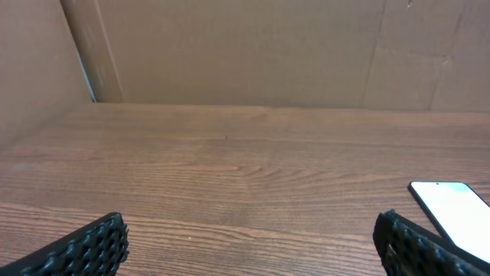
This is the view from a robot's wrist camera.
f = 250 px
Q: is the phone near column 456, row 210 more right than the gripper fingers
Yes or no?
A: Yes
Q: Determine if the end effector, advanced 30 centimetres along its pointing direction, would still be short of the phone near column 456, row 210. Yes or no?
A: No
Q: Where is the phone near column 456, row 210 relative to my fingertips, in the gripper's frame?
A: 25.9 centimetres right; 14.0 centimetres down; 16.2 centimetres forward
